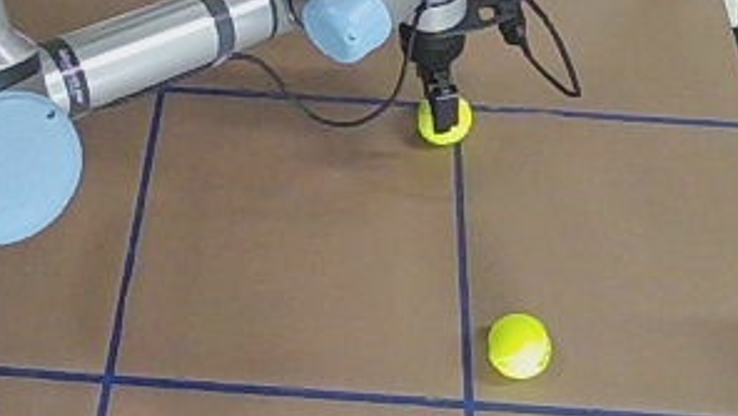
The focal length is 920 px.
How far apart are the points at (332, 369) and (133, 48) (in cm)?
43.0
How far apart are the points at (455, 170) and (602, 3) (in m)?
0.382
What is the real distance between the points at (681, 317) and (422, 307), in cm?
30.0
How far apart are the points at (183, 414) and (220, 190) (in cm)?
28.2
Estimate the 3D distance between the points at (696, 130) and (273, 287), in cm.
60.3
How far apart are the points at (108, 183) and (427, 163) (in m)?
0.410
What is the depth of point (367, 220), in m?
1.143
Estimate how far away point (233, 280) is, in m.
1.092
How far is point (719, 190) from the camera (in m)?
1.161
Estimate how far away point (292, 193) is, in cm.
116.3
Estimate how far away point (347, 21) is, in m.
0.869
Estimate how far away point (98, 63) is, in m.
0.848
